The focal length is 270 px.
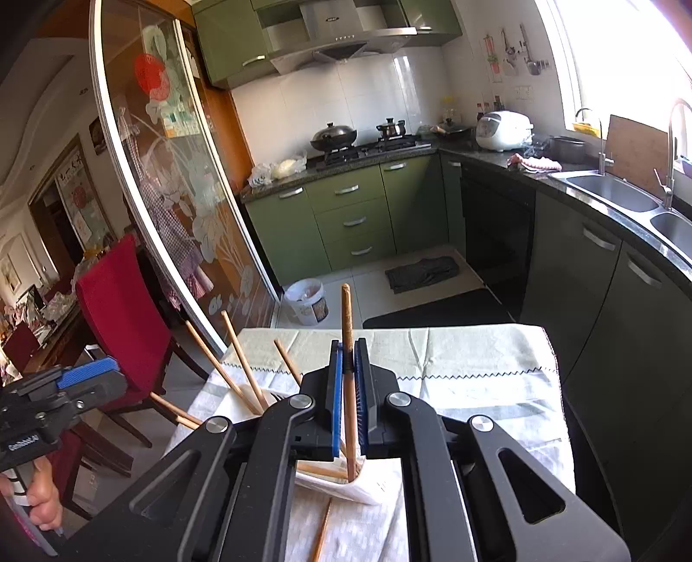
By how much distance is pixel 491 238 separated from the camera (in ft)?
3.77

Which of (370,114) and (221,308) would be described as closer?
(221,308)

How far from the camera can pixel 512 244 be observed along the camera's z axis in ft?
3.17

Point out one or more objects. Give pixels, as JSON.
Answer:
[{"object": "single chopstick", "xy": [346, 311]}, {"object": "holder", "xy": [368, 489]}]

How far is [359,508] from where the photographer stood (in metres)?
0.22

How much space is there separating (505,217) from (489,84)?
109.8 centimetres

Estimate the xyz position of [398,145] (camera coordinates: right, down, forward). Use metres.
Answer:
(0.362, -0.915, 1.553)

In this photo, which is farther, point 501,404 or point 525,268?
point 525,268

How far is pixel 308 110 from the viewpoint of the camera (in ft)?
5.53

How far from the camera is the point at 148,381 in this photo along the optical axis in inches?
34.02

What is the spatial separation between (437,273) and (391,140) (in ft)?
3.15

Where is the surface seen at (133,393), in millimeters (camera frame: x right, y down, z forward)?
(-898, 463, 805)

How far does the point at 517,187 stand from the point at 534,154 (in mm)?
349

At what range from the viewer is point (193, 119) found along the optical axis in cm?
104.9

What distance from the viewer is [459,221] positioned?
4.938 ft

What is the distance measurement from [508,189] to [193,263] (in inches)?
51.00

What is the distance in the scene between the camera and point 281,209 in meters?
1.57
